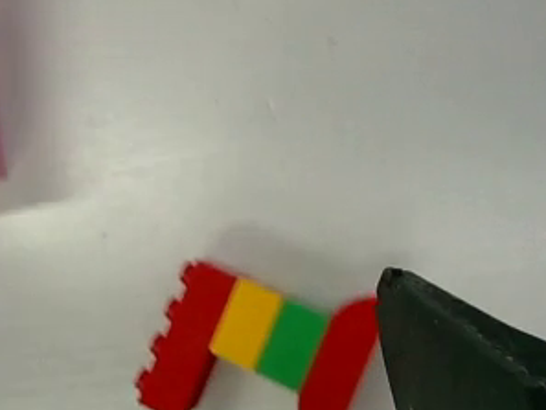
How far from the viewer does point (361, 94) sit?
1.042 ft

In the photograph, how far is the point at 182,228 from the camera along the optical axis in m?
0.323

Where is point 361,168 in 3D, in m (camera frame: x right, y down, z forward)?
(0.036, -0.016, 0.315)

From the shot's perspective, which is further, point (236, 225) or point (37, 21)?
point (37, 21)

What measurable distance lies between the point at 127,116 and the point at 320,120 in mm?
89

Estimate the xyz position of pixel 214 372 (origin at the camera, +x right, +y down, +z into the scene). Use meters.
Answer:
(-0.026, 0.072, 0.315)

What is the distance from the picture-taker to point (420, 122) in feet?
1.028

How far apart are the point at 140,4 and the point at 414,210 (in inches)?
6.16

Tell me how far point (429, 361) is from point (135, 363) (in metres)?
0.220

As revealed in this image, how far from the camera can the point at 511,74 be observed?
310 mm

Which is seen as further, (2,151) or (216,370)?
(2,151)

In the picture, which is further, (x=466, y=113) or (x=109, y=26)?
(x=109, y=26)

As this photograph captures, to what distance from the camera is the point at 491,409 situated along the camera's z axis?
0.099 meters

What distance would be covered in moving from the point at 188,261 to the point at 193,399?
0.060 meters

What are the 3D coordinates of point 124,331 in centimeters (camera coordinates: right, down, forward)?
(-6.7, 5.7, 32.2)

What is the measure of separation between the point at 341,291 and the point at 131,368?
0.323ft

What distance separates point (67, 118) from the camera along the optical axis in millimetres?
335

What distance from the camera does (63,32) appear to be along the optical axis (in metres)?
0.340

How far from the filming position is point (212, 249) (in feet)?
1.050

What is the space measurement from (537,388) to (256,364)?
0.659 feet

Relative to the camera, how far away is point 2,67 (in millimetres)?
342
